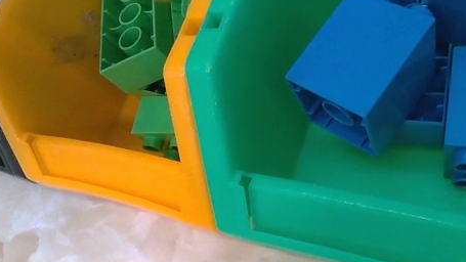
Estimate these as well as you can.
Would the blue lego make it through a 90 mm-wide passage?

yes

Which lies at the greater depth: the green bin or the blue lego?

I'd go with the green bin.

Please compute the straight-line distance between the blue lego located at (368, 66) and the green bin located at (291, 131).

Estimated: 55 mm.

